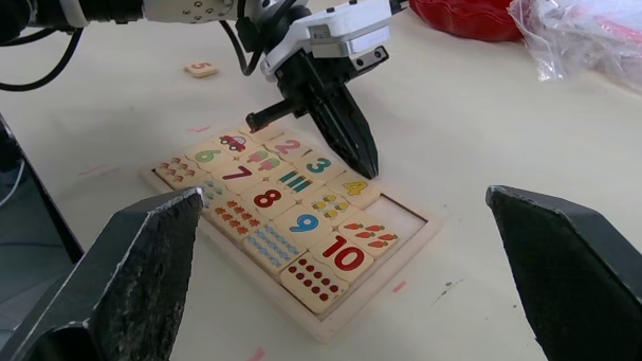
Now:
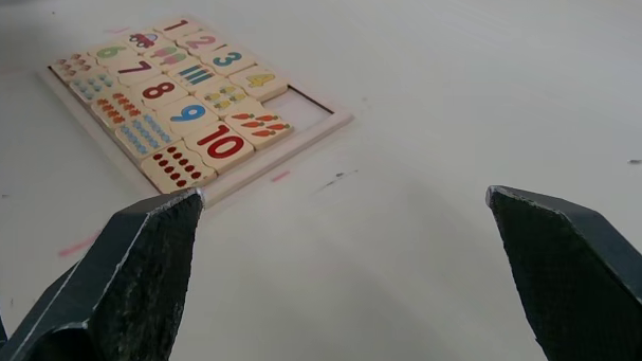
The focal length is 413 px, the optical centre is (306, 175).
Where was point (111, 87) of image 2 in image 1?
[222, 194]
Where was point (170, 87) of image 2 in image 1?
[277, 195]
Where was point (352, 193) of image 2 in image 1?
[467, 301]
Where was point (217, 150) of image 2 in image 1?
[343, 262]
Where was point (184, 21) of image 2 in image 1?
hidden
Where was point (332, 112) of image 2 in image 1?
[426, 221]
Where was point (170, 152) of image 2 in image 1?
[303, 265]
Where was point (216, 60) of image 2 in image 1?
[309, 167]
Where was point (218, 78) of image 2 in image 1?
[317, 186]
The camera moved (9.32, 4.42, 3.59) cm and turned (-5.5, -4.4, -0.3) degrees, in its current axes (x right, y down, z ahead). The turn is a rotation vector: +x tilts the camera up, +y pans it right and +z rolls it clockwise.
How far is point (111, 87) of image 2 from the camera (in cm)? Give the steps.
Same point in image 1: (222, 194)
Lens distortion: small
Without the rotation = (222, 194) rotated by (5.5, 4.4, 0.3) degrees = (255, 154)
Shift in x = 255 - 111 = 144 px
Pixels from centre = 255 - 306 = -51 px
Depth = (focal length · move right - pixels from centre · move ahead) / shift = (413 · 9.32 - (-51) · 3.59) / 144 = (3849.16 - (-183.09)) / 144 = 4032.25 / 144 = 28.0 cm
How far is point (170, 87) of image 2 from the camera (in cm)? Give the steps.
Same point in image 1: (277, 195)
Lens distortion: small
Without the rotation = (277, 195) rotated by (5.5, 4.4, 0.3) degrees = (309, 155)
Shift in x = 309 - 170 = 139 px
Pixels from centre = 309 - 306 = 3 px
Depth = (focal length · move right - pixels from centre · move ahead) / shift = (413 · 9.32 - 3 · 3.59) / 139 = (3849.16 - 10.77) / 139 = 3838.39 / 139 = 27.6 cm
